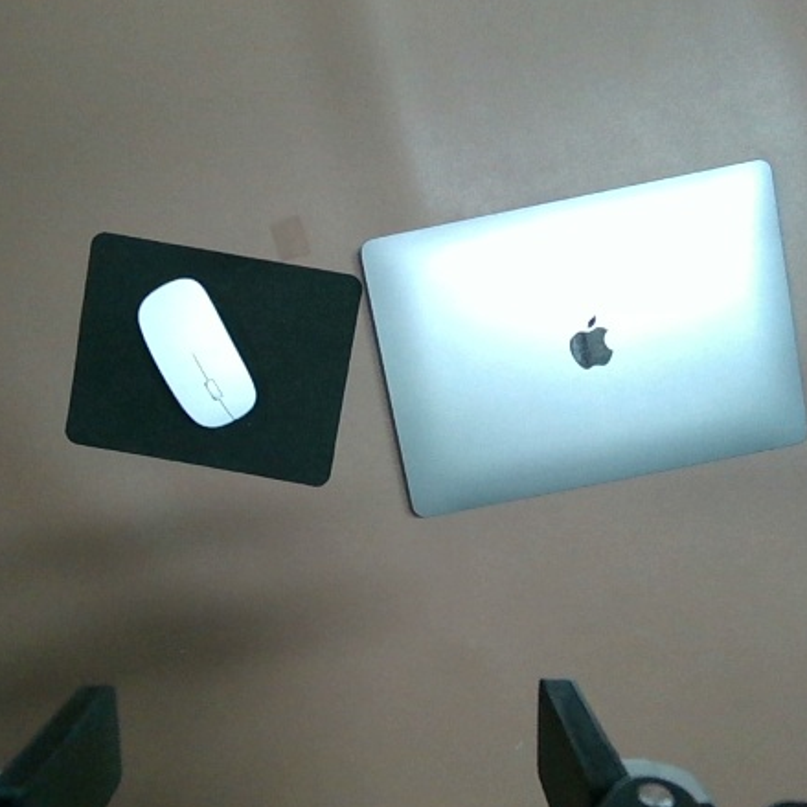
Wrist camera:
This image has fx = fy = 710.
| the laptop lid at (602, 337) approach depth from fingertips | 0.370 metres |
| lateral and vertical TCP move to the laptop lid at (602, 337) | right 0.175 metres, up 0.098 metres |
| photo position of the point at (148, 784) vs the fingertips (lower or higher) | lower |
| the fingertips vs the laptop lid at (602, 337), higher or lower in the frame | lower |
